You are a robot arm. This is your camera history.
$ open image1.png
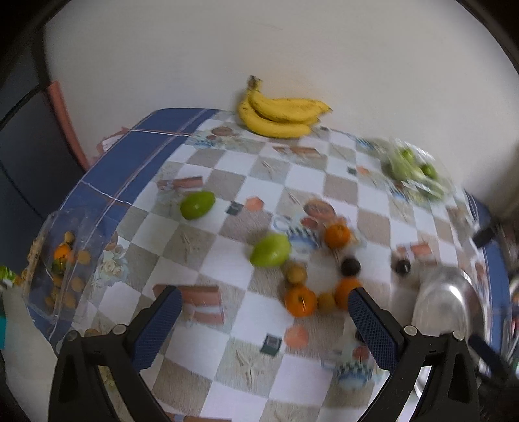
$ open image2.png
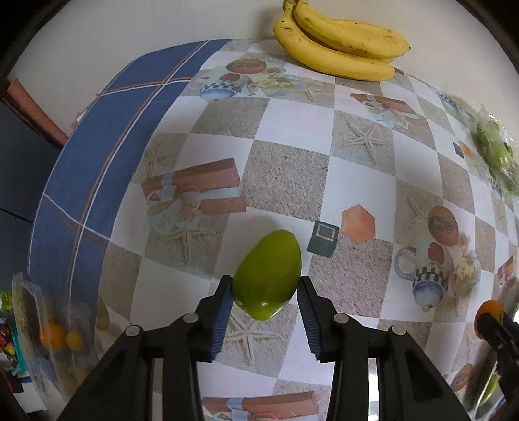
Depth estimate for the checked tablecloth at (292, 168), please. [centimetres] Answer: ~15.7 centimetres
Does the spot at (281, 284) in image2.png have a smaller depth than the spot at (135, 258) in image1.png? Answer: Yes
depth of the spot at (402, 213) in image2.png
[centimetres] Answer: ~14.3 centimetres
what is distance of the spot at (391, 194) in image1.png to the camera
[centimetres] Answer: ~33.9 centimetres
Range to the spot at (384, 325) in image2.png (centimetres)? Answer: ~12.3 centimetres
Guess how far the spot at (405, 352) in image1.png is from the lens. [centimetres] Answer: ~4.9 centimetres
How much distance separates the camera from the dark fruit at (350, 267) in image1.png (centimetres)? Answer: ~23.9 centimetres
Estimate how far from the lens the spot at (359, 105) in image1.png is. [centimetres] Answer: ~38.4 centimetres
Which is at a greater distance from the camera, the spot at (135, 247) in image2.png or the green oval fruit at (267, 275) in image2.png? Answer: The spot at (135, 247) in image2.png
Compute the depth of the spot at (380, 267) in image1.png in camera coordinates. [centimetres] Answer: ~26.1 centimetres
